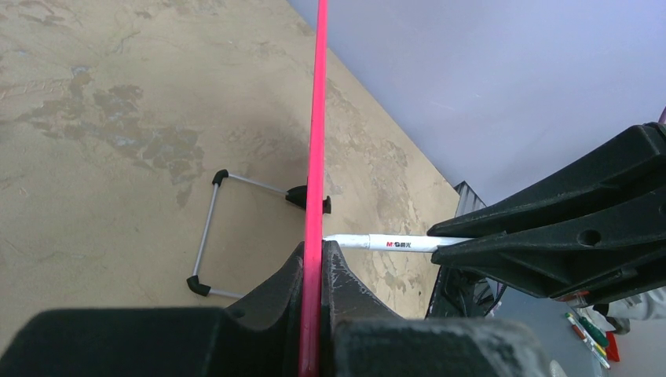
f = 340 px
> The spot at pixel 598,329 — depth, in centimeters? Just the number.
89.6
> Ranking the spot at pixel 421,250 and the spot at pixel 42,163 by distance from the camera, which comes out farther?
spot at pixel 42,163
> closest to cam between the spot at pixel 523,199 and the spot at pixel 210,226?
spot at pixel 523,199
